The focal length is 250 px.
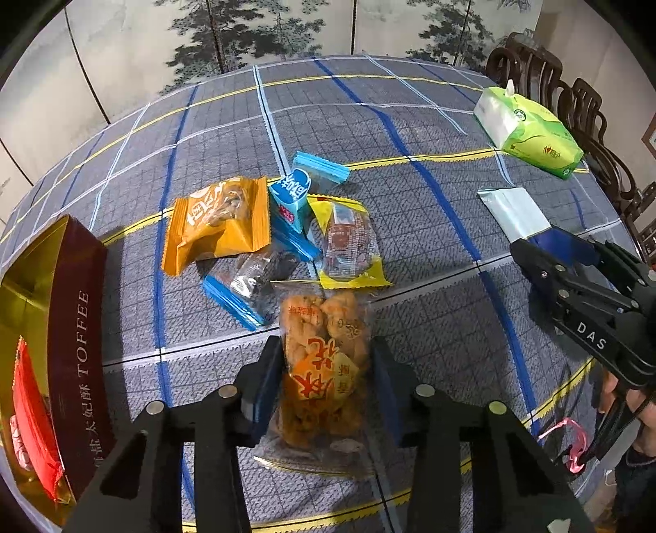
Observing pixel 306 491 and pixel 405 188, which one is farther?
pixel 405 188

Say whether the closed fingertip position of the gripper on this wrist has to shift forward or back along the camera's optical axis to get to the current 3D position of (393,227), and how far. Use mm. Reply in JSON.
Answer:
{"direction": "forward", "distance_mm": 28}

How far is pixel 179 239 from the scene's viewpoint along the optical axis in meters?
0.132

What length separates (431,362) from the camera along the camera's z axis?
0.122 metres

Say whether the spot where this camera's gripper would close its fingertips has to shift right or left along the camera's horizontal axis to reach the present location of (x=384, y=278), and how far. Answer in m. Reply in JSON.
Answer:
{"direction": "right", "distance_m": 0.033}

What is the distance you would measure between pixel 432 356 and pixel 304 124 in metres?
0.223

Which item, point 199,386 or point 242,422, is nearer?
point 242,422

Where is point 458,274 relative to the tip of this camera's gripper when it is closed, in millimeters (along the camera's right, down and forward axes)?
(83, -38, 14)

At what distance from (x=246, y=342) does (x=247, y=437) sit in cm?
6.7

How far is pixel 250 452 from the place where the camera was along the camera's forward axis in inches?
3.98

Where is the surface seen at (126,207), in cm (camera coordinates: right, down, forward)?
(-18.5, -6.6, 17.2)

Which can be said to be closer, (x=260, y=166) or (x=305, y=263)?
(x=305, y=263)

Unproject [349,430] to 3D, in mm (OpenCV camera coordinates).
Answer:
(10, 66, 96)

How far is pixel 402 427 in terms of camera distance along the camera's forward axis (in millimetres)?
65

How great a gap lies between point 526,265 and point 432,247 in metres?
0.072

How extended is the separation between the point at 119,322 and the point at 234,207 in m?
0.114

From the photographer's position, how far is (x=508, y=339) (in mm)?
126

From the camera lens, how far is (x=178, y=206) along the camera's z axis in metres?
0.146

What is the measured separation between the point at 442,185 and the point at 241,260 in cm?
15.9

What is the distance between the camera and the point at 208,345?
12.5cm

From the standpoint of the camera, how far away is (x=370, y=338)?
0.113 m

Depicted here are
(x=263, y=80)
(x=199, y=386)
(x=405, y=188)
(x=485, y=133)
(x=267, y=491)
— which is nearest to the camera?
(x=267, y=491)

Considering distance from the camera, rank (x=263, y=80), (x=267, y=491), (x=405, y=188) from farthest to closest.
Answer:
(x=263, y=80) > (x=405, y=188) > (x=267, y=491)

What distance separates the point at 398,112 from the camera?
0.227 meters

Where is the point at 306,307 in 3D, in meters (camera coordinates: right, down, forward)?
(-0.009, 0.013, 0.115)

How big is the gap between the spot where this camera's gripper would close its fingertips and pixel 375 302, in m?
0.035

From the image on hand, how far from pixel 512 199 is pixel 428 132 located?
10.7cm
